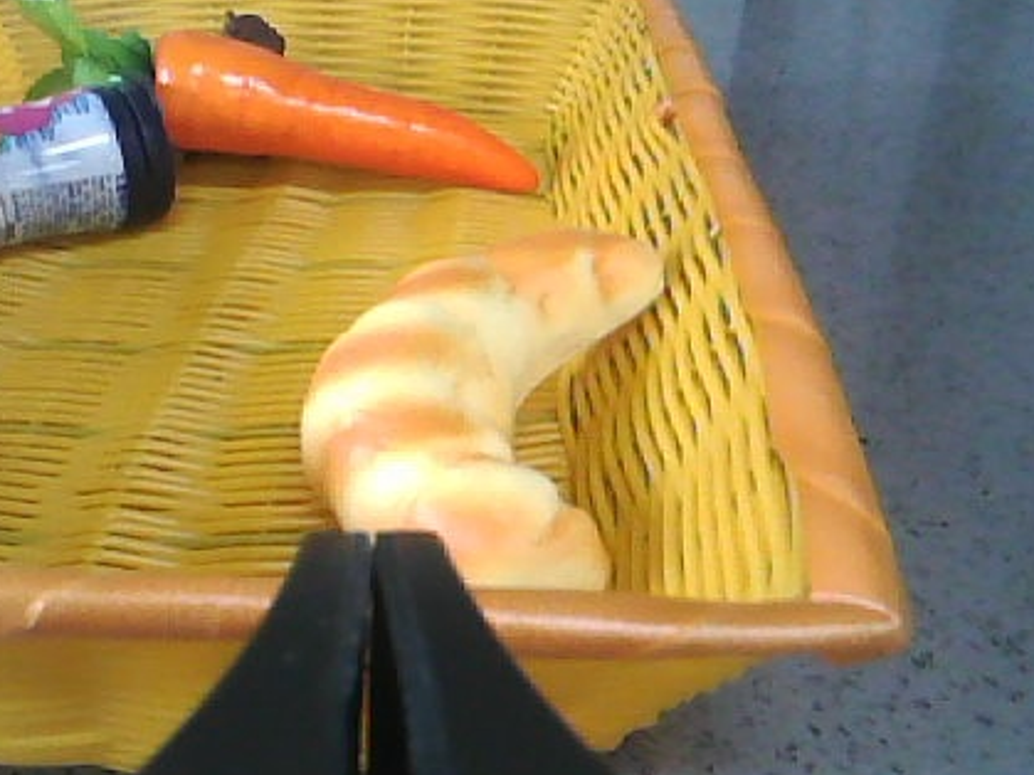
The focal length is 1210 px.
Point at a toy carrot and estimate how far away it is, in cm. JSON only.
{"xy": [233, 95], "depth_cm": 41.2}
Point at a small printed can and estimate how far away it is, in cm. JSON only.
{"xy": [77, 161], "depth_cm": 38.1}
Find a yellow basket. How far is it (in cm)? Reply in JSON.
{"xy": [127, 499], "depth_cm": 29.9}
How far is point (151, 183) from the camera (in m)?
0.398
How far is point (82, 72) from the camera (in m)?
0.417
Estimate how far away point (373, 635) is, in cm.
9.2
